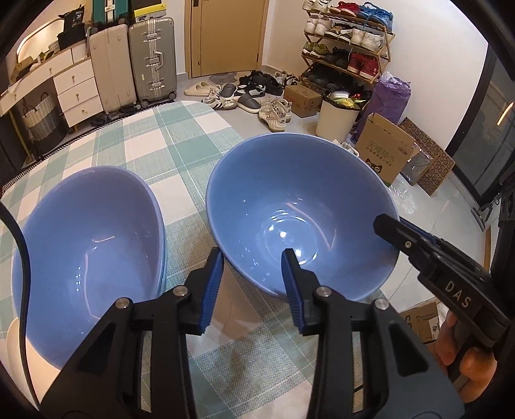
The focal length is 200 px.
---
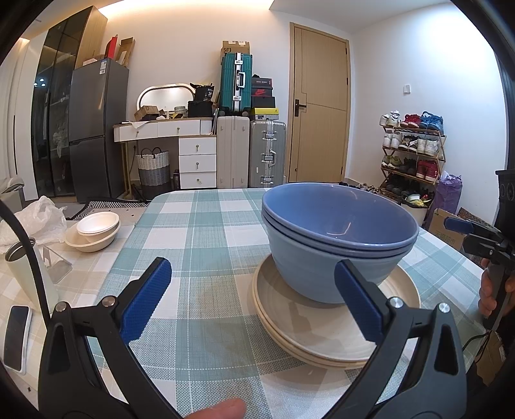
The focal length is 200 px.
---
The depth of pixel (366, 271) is 148 millimetres.
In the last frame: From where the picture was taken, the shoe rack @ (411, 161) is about 1752 millimetres away.
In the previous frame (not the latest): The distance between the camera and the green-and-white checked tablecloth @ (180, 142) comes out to 391 millimetres.
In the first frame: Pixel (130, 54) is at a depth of 1176 millimetres.
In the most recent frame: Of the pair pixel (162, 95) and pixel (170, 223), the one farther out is pixel (162, 95).
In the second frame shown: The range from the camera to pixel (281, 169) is 2436 millimetres.
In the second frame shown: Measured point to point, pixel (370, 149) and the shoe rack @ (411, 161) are 992 millimetres apart.
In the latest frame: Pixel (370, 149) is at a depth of 2679 millimetres.
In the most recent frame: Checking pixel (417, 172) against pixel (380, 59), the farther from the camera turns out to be pixel (380, 59).
